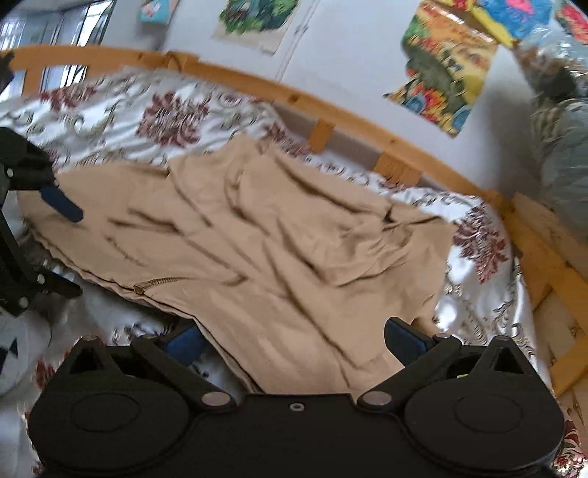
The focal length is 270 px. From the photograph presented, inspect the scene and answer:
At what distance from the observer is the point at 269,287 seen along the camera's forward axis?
11.53 inches

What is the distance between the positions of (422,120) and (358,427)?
31.72 inches

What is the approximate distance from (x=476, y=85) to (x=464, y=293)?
2.013 ft

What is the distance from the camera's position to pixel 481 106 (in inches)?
22.37

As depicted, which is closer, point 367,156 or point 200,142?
point 200,142

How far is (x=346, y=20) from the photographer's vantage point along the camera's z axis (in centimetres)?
57.5

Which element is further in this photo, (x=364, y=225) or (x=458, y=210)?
(x=458, y=210)

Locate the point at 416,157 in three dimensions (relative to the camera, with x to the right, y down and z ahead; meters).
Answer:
(0.313, -0.251, 0.640)

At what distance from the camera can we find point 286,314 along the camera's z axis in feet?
0.86

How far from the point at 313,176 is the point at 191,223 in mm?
233

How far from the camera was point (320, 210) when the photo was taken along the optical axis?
0.42m

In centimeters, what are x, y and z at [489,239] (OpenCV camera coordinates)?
(39.1, -2.8, 45.9)

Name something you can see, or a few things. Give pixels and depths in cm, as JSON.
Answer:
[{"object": "floral bedspread", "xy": [110, 110], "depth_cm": 39.9}]

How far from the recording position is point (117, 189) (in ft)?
1.02

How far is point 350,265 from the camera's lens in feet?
1.11

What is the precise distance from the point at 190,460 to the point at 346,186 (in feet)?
1.56

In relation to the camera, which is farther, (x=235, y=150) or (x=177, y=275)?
(x=235, y=150)

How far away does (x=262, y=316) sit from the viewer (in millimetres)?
237
